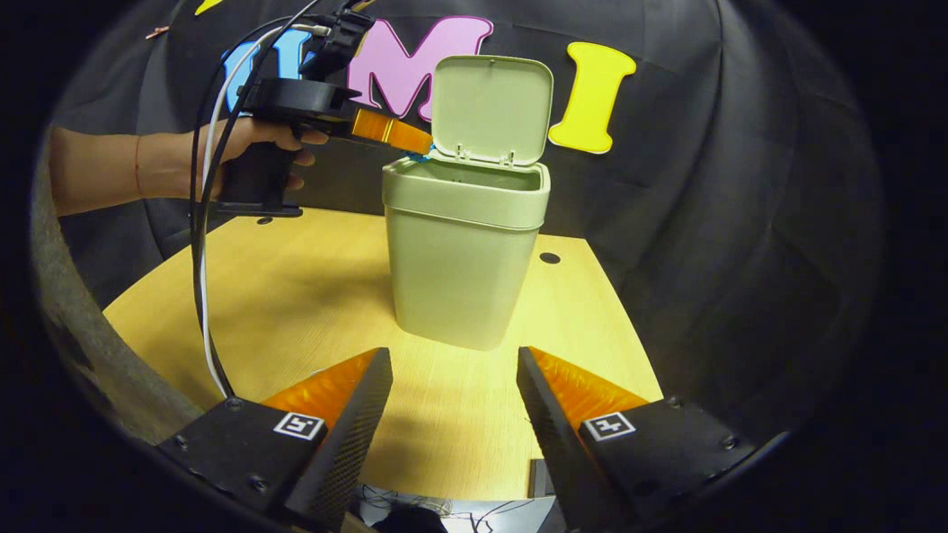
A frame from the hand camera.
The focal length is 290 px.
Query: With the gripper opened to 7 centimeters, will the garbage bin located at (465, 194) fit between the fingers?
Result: No
